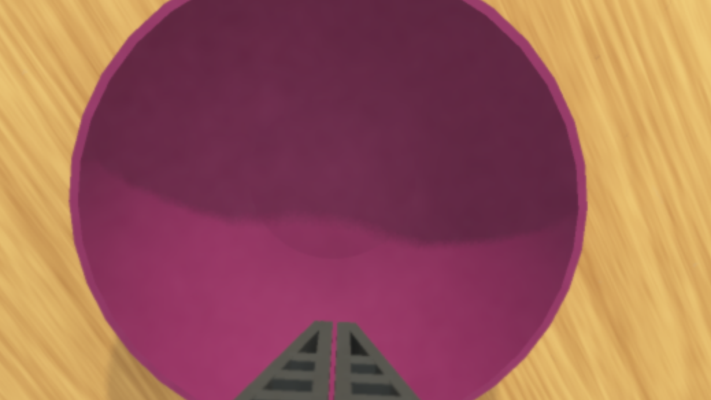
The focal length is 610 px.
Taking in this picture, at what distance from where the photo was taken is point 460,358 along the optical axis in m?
0.237

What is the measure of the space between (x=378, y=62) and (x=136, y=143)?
96 mm

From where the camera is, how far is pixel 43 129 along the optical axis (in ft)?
0.829

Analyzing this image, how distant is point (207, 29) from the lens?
0.673 ft

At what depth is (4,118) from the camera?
0.824 feet

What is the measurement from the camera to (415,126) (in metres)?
0.248

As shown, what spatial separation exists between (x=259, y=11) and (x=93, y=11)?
0.078 m

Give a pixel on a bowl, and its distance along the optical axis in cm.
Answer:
(328,180), 25.6 cm

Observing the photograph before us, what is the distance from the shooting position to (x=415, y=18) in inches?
8.22

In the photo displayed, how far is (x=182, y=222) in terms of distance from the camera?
9.67 inches

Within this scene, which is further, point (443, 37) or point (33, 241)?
point (33, 241)

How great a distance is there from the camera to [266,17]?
0.694ft

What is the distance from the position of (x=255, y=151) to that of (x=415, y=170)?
2.66 inches

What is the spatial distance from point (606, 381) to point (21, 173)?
28.3 centimetres

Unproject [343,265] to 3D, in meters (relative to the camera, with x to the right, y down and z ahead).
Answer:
(-0.005, 0.029, 0.267)

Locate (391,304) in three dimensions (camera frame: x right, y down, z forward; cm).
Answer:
(1.5, 4.5, 26.2)
